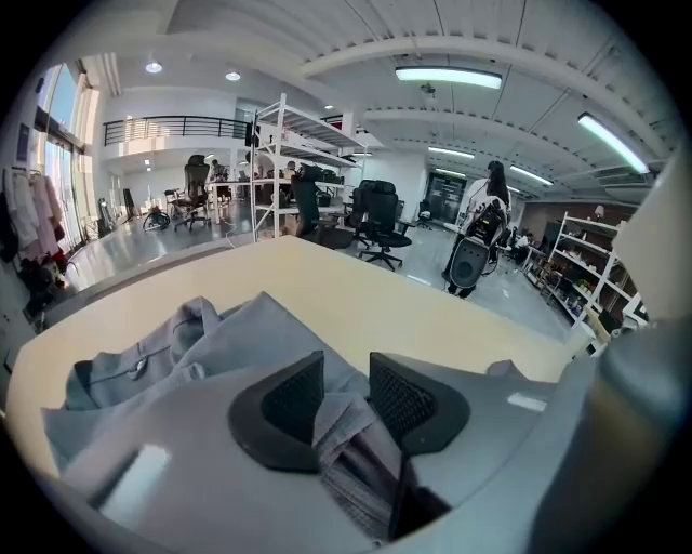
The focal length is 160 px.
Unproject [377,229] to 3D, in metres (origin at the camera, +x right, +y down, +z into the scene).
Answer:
(0.486, -0.636, 2.227)

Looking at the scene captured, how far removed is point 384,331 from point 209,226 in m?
3.316

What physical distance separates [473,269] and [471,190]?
2.607 feet

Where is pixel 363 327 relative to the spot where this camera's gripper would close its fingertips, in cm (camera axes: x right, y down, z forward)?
(2.5, 3.1, 14.5)

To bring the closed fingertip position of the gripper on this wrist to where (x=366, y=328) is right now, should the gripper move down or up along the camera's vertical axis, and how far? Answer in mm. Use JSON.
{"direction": "down", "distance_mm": 32}

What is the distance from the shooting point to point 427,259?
116.31 inches

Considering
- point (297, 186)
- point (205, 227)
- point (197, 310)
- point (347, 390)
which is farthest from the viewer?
point (205, 227)

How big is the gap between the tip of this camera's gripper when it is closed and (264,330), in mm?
144

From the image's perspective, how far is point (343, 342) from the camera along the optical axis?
0.222m

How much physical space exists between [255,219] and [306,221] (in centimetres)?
110.6

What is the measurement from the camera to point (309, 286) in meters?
0.339

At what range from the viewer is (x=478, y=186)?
119.5 cm

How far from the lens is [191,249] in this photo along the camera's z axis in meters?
1.600

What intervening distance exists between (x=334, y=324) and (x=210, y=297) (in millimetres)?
243

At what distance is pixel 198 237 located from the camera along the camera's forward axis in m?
1.887

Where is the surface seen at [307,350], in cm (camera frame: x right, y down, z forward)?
(-4.3, 9.1, 18.6)

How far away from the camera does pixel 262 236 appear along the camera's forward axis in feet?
7.531

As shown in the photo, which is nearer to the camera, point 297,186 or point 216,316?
point 216,316

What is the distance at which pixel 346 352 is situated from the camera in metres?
0.208

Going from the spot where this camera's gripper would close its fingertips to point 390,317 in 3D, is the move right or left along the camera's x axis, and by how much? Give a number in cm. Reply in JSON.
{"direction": "right", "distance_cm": 7.8}

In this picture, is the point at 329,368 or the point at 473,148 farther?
the point at 473,148

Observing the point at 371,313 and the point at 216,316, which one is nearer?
the point at 216,316

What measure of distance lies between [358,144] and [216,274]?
3.227m

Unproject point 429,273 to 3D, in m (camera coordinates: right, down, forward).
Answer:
(1.356, -0.029, 2.386)

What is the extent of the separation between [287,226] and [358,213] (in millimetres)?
1147

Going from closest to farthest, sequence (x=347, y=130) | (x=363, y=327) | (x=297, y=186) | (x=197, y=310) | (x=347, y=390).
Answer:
(x=347, y=390)
(x=197, y=310)
(x=363, y=327)
(x=297, y=186)
(x=347, y=130)

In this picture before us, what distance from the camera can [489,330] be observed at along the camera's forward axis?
0.873 ft
